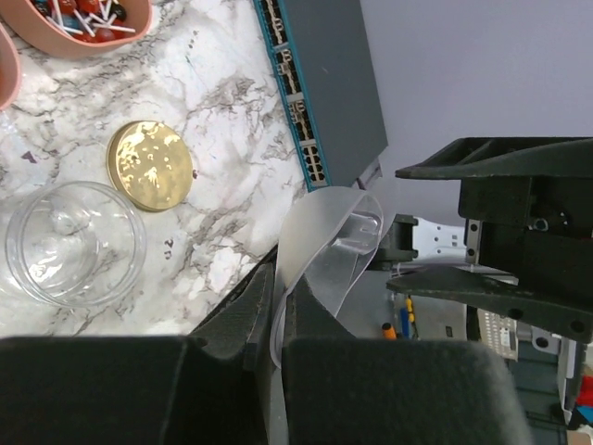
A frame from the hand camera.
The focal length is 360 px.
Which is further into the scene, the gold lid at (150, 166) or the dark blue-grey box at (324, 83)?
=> The dark blue-grey box.
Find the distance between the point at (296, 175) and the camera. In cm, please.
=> 55.8cm.
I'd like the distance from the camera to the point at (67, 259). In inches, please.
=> 11.0in.
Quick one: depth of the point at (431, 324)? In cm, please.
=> 99.5cm.
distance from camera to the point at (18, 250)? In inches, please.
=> 9.9in.
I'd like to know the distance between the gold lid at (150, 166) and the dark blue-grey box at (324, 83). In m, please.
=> 0.326m.
